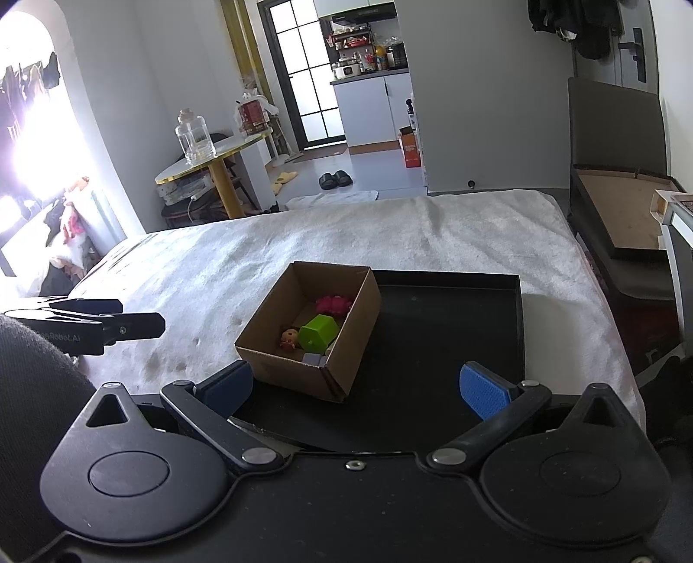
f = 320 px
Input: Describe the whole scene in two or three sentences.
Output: An open cardboard box with a bright green object, a pinkish-red object and a few other small items sits at the left side of a black tray on a white cloth. Your black gripper with blue pads fills the bottom of the view, and part of another black device shows at the left. Behind are a table with a glass jar, a kitchen counter, a pair of dark shoes on the floor and a dark chair on the right.
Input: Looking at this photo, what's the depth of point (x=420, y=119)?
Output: 1.42 metres
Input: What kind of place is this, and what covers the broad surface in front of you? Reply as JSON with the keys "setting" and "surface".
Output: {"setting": "a room in a home, with a kitchen area in the background", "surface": "a white cloth"}
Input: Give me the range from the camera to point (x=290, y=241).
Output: 0.81 metres
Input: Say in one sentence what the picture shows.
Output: Your gripper's two jaws are open in front of a black tray and an open cardboard box holding a few small colourful objects, all on a white cloth in a home.
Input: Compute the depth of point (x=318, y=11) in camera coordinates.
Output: 1.97 metres
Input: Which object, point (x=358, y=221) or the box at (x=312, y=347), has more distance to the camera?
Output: point (x=358, y=221)
